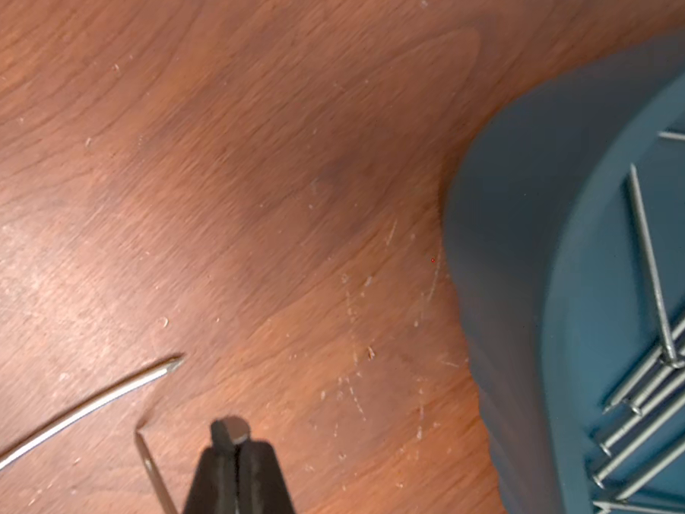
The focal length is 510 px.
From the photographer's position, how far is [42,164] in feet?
0.376

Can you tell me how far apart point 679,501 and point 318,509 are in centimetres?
12.6

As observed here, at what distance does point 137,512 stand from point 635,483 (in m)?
0.162

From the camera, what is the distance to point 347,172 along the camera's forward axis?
140 mm

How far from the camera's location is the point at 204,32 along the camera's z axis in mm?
116

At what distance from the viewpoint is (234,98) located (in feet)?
0.407

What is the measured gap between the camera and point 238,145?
0.421ft

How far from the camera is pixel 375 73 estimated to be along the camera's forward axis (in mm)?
133

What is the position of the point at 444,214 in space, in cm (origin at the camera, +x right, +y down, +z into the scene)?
(2.6, -1.2, 14.8)

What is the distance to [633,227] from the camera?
16.8cm

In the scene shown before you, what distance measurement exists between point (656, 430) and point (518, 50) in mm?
127

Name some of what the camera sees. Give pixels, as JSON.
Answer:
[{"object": "storage box", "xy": [514, 291]}]

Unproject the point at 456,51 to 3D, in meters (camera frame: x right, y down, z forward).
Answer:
(0.029, -0.051, 0.137)

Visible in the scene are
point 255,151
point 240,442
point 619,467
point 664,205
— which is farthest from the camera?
point 619,467

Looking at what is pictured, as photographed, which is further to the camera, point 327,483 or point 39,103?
point 327,483

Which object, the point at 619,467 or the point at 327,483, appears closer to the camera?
the point at 327,483

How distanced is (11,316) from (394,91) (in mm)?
116

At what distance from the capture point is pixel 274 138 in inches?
5.14
